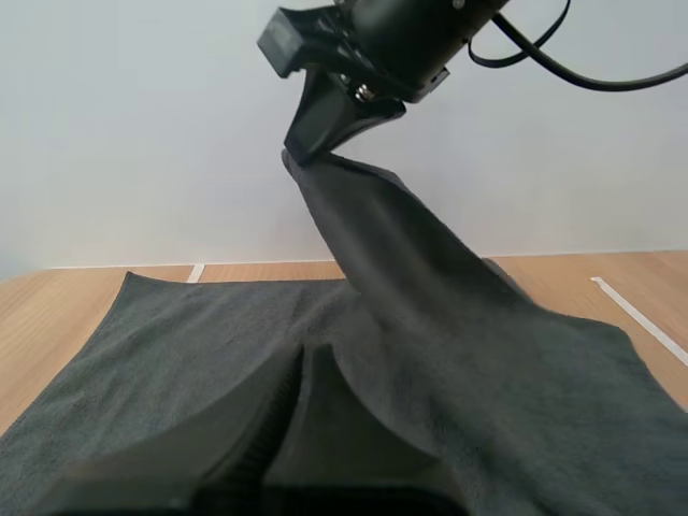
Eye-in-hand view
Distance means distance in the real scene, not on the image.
[INFO] spatial distance pixel (344, 38) to pixel (262, 65): 0.224 m.
[INFO] camera depth of pixel (259, 79): 0.401 m.
[INFO] excess range of pixel (626, 19) relative to pixel (344, 38): 0.194 m.
